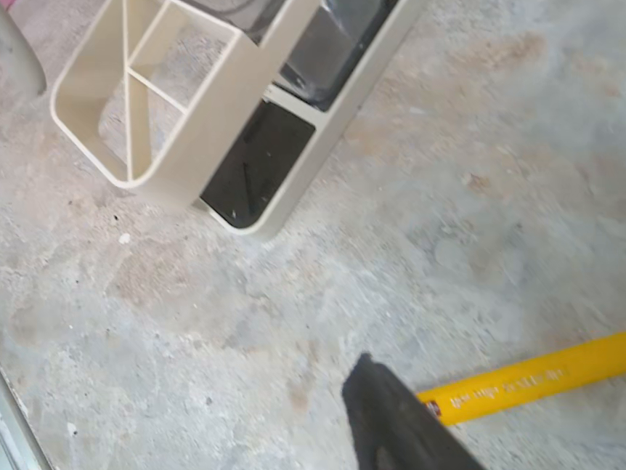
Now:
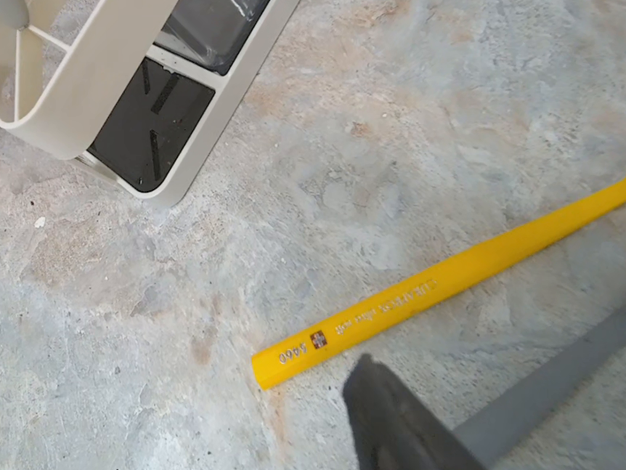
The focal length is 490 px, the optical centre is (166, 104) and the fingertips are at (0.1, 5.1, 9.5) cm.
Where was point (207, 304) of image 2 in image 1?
[303, 348]
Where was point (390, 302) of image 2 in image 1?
[515, 382]
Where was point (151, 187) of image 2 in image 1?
[246, 222]
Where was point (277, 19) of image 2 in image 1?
[385, 52]
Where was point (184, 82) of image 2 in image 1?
[279, 112]
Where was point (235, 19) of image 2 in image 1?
[339, 50]
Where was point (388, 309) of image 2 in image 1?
[512, 389]
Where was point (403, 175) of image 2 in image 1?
[529, 240]
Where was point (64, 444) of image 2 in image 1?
[155, 464]
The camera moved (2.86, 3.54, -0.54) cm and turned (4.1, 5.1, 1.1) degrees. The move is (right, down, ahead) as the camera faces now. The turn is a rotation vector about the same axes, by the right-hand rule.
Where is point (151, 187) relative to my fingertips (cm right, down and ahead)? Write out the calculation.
Match in image 1: (246, 222)
Lens distortion: small
Corrected for the turn = (246, 222) rotated by (-4.1, -5.1, -1.1) degrees = (205, 257)
Parallax in y = 257 - 187 = 70 px
Pixels from centre = 257 - 104 = 153 px
Depth = (focal length × move down - pixels from centre × move ahead) / parallax = (490 × 3.54 - 153 × (-0.54)) / 70 = (1734.6 - (-82.62)) / 70 = 1817.22 / 70 = 26.0 cm
Right of the camera ≈ -0.8 cm
Down from the camera ≈ 4.0 cm
From the fingertips = (right, down, depth) - fingertips = (-0.8, 4.0, 26.0) - (0.1, 5.1, 9.5) = (-0.9, -1.1, 16.5) cm
Between the fingers? no
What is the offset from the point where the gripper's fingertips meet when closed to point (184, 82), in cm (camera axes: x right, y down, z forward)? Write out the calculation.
Match in image 1: (279, 112)
Lens distortion: small
Corrected for the turn = (279, 112) rotated by (-4.1, -5.1, -1.1) degrees = (235, 145)
Parallax in y = 145 - 82 = 63 px
Pixels from centre = 145 - 104 = 41 px
Depth = (focal length × move down - pixels from centre × move ahead) / parallax = (490 × 3.54 - 41 × (-0.54)) / 63 = (1734.6 - (-22.14)) / 63 = 1756.74 / 63 = 27.9 cm
Right of the camera = (x - centre x) × depth / focal length = (184 - 166) × 27.9 / 490 = 1.0 cm
Down from the camera = (y - centre y) × depth / focal length = (82 - 104) × 27.9 / 490 = -1.3 cm
From the fingertips = (right, down, depth) - fingertips = (1.0, -1.3, 27.9) - (0.1, 5.1, 9.5) = (0.9, -6.4, 18.4) cm
Between the fingers? no
